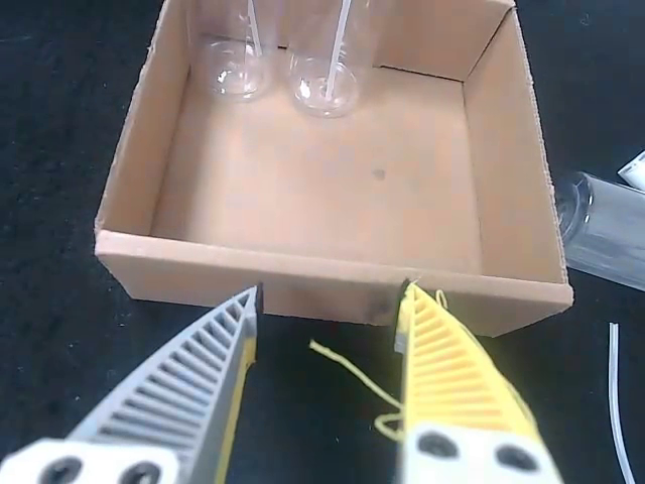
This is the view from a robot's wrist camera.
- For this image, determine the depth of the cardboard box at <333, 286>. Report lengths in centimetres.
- roughly 15.3 centimetres
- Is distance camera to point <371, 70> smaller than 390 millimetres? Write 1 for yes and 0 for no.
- 1
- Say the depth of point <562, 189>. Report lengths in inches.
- roughly 8.3 inches
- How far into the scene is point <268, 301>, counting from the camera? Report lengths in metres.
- roughly 0.172 metres
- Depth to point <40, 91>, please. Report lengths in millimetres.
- roughly 231 millimetres
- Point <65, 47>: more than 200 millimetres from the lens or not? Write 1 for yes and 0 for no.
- 1
